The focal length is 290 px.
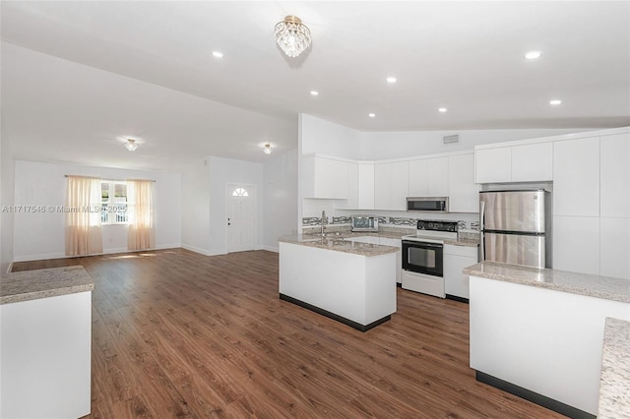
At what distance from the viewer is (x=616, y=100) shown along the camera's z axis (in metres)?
3.14

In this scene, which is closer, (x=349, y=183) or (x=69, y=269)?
(x=69, y=269)

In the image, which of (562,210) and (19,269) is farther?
(19,269)

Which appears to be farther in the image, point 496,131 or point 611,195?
point 496,131

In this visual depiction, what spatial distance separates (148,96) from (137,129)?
1495mm

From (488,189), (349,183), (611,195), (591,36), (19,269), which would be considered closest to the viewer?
(591,36)

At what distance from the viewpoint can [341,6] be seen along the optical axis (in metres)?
1.99

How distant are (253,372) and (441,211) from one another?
368cm

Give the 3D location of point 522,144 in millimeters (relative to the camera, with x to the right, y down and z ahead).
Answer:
(2765, -873, 3881)

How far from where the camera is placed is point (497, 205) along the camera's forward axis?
391 centimetres

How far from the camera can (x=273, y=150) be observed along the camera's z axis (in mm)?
8203

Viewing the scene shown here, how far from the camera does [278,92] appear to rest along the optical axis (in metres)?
3.93

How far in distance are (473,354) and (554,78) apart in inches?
103

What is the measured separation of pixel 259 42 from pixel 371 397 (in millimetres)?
3077

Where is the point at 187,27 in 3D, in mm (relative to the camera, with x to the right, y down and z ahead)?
(-1060, -1518, 2418)

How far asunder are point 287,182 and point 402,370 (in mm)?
6507

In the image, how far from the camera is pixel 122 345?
3010mm

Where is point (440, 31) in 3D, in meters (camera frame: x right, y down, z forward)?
(0.94, -1.33, 2.18)

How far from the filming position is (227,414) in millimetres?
2025

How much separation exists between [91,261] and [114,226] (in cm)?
145

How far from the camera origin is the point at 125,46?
2.94 m

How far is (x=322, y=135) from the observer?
5273mm

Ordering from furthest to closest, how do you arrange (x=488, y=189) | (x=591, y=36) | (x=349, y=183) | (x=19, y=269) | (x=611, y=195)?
(x=19, y=269) → (x=349, y=183) → (x=488, y=189) → (x=611, y=195) → (x=591, y=36)
